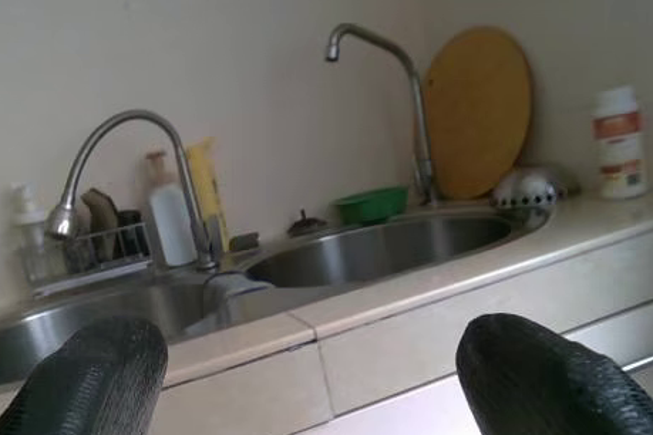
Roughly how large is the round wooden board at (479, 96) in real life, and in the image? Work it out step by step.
Actual size ≈ 27.1 cm
Endpoints: (479, 27), (479, 196)
Size in the image = 196 − 27 = 169 px
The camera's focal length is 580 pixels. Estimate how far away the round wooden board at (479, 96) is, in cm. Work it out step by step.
Distance from the camera = focal length × actual size ÷ size in the image = 580 × 27.1 ÷ 169 = 93.0 cm
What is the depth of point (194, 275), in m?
0.880
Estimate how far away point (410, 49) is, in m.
1.071
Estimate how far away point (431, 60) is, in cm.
107.3
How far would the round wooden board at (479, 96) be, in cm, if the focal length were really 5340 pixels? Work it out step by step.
Distance from the camera = focal length × actual size ÷ size in the image = 5340 × 27.1 ÷ 169 = 856.3 cm
